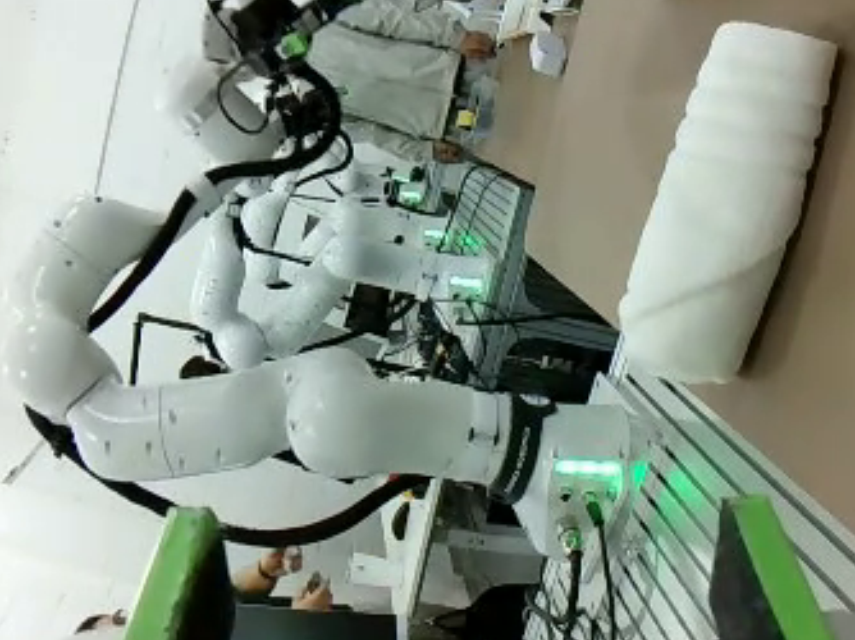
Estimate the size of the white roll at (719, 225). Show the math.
Physical size ≈ 21.3 cm
Edges: (667, 378), (787, 32)
Size in pixels = √((787 − 667)² + (378 − 32)²) = 366 px
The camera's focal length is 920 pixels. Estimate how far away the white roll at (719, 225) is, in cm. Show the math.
Distance = focal length × physical size / size in pixels = 920 × 21.3 / 366 = 53.5 cm
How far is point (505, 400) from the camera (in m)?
1.07
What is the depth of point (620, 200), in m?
0.88
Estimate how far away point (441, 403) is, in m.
1.04
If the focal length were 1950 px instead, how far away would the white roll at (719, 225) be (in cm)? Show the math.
Distance = focal length × physical size / size in pixels = 1950 × 21.3 / 366 = 113.5 cm
